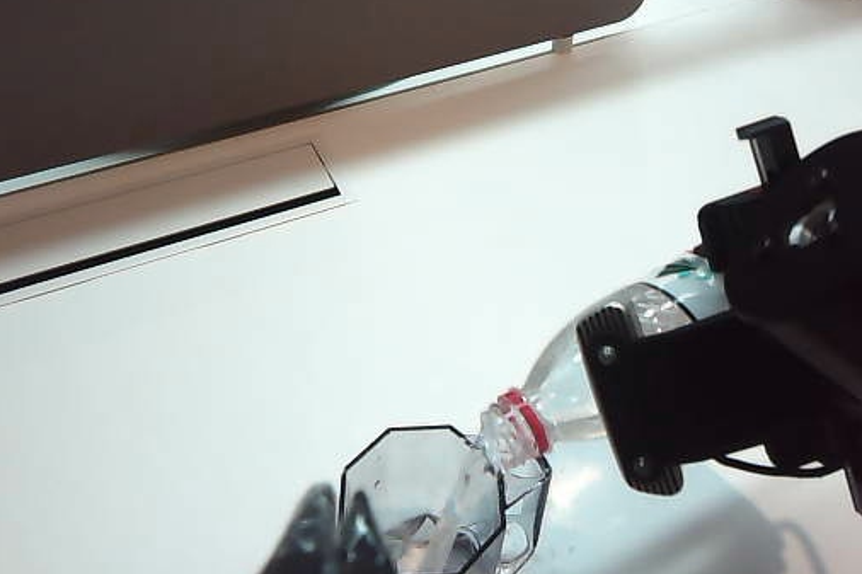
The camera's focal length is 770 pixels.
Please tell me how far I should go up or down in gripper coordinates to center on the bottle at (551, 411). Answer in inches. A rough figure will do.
Down: 7 in.
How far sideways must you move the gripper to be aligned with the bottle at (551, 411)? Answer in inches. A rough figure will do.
Right: 3 in.
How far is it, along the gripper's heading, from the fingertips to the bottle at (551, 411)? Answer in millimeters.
200 mm.
